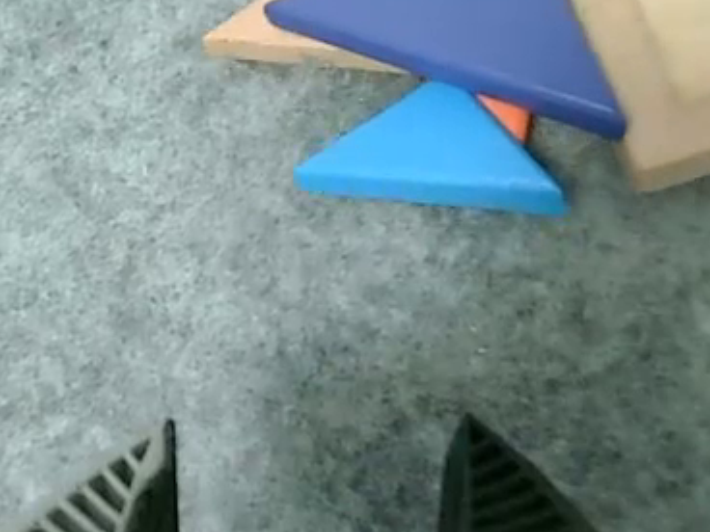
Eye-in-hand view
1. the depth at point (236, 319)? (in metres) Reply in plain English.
The camera is separated from point (236, 319) by 0.152m.
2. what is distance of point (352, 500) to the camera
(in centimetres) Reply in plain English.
The range from the camera to point (352, 500) is 14.0cm.
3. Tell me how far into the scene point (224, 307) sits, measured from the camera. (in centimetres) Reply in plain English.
In camera coordinates, point (224, 307) has a depth of 15.3cm.
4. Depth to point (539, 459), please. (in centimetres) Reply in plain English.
Relative to the camera, point (539, 459) sits at a depth of 13.8cm.
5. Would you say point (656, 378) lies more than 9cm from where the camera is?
yes
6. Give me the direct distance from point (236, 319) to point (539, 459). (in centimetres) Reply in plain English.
The distance of point (236, 319) from point (539, 459) is about 5.4cm.
